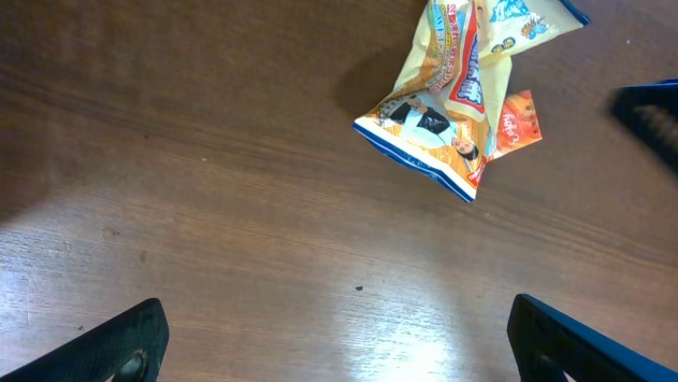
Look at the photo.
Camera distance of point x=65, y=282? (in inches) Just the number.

12.4

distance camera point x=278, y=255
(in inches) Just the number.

13.8

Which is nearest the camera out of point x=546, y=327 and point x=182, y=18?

point x=546, y=327

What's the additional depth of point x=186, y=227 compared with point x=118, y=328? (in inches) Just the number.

9.9

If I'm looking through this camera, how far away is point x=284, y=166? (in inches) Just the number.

13.2

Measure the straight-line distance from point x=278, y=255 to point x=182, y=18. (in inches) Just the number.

9.0

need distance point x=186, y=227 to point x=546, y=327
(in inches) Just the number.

12.3

